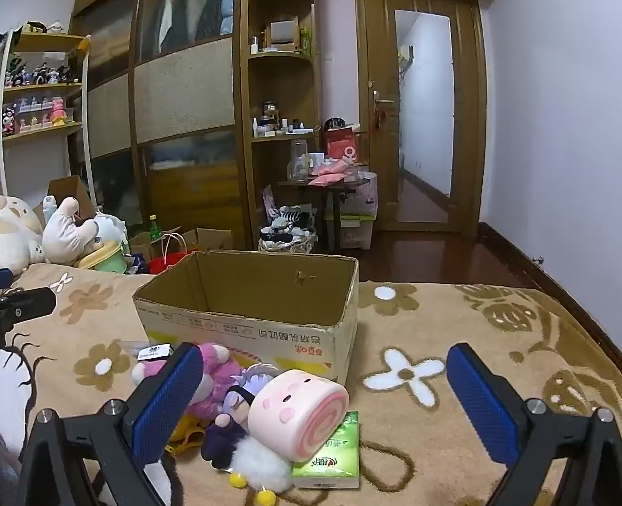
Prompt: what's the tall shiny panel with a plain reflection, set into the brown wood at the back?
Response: a mirror on the door

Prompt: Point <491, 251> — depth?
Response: 1700 mm

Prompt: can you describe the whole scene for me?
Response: it's a bedroom seen from over a bed with a tan patterned blanket, where an open cardboard box sits behind a little pile of soft toys and a green pack. two black gripper arms with blue pads reach in from the sides. behind the bed there are shelves, a big wardrobe, a cluttered small table and a wooden door.

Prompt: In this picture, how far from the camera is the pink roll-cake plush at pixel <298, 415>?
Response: 184 mm

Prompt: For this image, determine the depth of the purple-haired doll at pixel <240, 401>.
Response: 231 mm

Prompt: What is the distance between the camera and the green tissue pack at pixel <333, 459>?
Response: 186 mm

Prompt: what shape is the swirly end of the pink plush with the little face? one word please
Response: round

